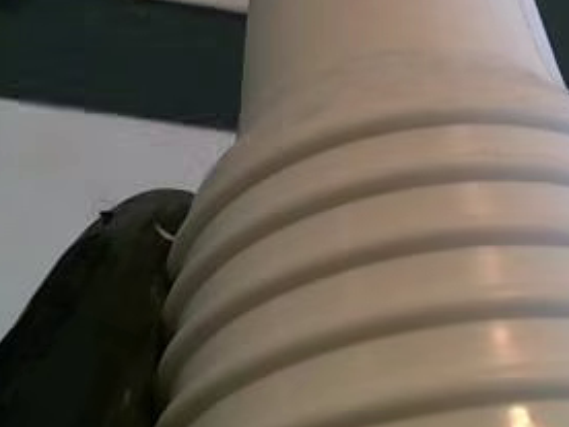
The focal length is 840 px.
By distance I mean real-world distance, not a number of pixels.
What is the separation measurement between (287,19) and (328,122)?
0.03 m

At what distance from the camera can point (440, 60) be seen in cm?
7.2

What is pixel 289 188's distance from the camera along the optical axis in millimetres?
66

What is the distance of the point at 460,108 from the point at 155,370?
3.2cm

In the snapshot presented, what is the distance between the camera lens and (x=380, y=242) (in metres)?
0.06

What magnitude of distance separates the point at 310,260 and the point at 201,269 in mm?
12

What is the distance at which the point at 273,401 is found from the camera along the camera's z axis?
0.06m

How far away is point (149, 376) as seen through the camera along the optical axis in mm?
68

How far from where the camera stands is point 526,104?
0.07 metres

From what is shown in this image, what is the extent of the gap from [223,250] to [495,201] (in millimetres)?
22

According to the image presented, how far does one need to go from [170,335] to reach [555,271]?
3.2 centimetres

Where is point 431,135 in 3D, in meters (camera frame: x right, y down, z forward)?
(0.012, -0.006, 0.064)

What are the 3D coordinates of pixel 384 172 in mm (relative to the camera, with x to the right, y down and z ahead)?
(8, -3, 62)

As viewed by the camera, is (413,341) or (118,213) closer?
(413,341)

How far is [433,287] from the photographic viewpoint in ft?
0.19

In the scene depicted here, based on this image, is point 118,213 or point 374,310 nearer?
point 374,310

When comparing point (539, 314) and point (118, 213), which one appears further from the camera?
point (118, 213)

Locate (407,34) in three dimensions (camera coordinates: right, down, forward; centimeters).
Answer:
(1.2, -1.8, 8.0)

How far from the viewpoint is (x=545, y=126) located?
0.07 m

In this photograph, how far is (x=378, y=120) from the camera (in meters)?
0.07
